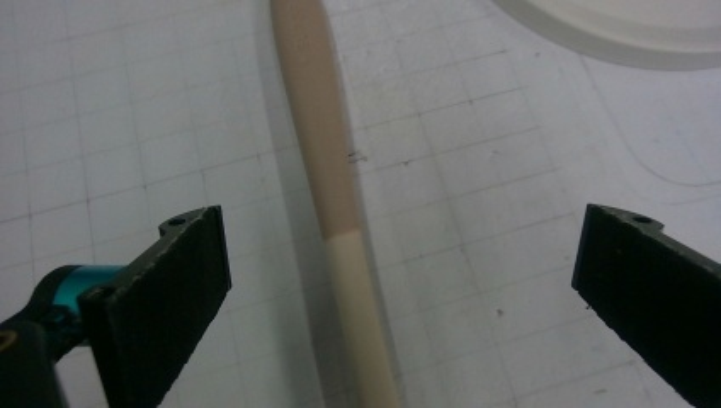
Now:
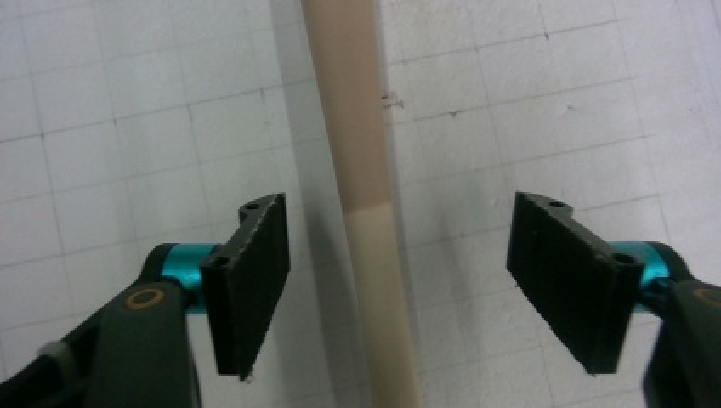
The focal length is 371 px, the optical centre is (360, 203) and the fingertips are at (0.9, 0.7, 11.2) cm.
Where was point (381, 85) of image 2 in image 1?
[349, 146]
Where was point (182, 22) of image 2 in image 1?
[198, 111]
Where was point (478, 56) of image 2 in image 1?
[421, 120]
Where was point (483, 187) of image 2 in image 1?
[434, 217]
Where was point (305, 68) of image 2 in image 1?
[290, 137]
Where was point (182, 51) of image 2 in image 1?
[197, 132]
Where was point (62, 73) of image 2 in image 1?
[105, 154]
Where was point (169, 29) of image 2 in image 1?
[187, 117]
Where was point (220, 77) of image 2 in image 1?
[226, 148]
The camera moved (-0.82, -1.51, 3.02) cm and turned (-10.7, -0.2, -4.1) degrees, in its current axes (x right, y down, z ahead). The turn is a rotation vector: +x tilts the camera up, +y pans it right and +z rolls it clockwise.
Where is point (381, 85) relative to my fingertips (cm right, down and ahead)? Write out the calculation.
In image 1: (349, 146)
Lens distortion: small
Without the rotation = (349, 146) rotated by (10.7, 0.2, 4.1) degrees = (357, 72)
Disparity in x = 357 - 381 = -24 px
Pixels from centre = 357 - 360 = -3 px
Depth = (focal length * move right - pixels from centre * move ahead) / disparity = (371 * (-0.82) - (-3) * 3.02) / (-24) = (-304.22 - (-9.06)) / (-24) = -295.16 / (-24) = 12.3 cm
Right of the camera = (x - centre x) * depth / focal length = (381 - 360) * 12.3 / 371 = 0.7 cm
Down from the camera = (y - centre y) * depth / focal length = (85 - 203) * 12.3 / 371 = -3.9 cm
From the fingertips = (right, down, depth) - fingertips = (0.7, -3.9, 12.3) - (0.9, 0.7, 11.2) = (-0.2, -4.6, 1.1) cm
Is that point where the fingertips would close? no
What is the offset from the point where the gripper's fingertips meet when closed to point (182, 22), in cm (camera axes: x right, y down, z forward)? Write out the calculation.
In image 1: (198, 111)
Lens distortion: small
Without the rotation = (198, 111) rotated by (10.7, 0.2, 4.1) degrees = (198, 21)
Disparity in x = 198 - 182 = 16 px
Pixels from centre = 198 - 360 = -162 px
Depth = (focal length * move right - pixels from centre * move ahead) / disparity = (371 * (-0.82) - (-162) * 3.02) / 16 = (-304.22 - (-489.24)) / 16 = 185.02 / 16 = 11.6 cm
Right of the camera = (x - centre x) * depth / focal length = (182 - 360) * 11.6 / 371 = -5.6 cm
Down from the camera = (y - centre y) * depth / focal length = (22 - 203) * 11.6 / 371 = -5.7 cm
From the fingertips = (right, down, depth) - fingertips = (-5.6, -5.7, 11.6) - (0.9, 0.7, 11.2) = (-6.5, -6.4, 0.4) cm
Is that point where the fingertips would close? no
